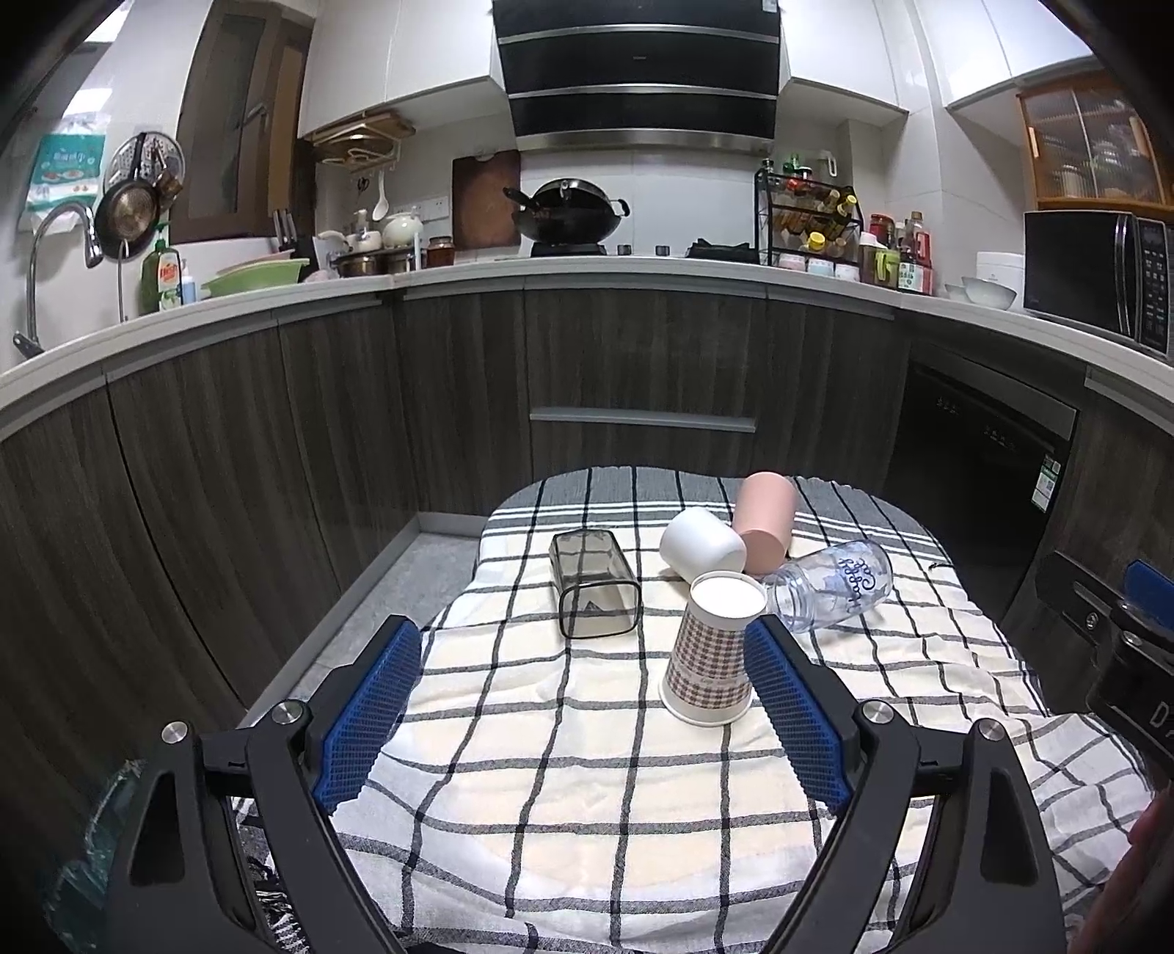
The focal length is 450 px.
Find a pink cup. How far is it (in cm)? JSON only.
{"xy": [765, 519], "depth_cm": 43.2}
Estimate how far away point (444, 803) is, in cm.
22.7
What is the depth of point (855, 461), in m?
1.075
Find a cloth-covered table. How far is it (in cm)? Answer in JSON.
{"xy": [588, 793], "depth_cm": 23.6}
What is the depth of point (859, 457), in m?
1.069
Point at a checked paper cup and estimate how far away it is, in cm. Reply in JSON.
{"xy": [710, 657], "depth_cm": 26.6}
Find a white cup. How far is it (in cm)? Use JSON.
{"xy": [701, 545], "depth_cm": 40.0}
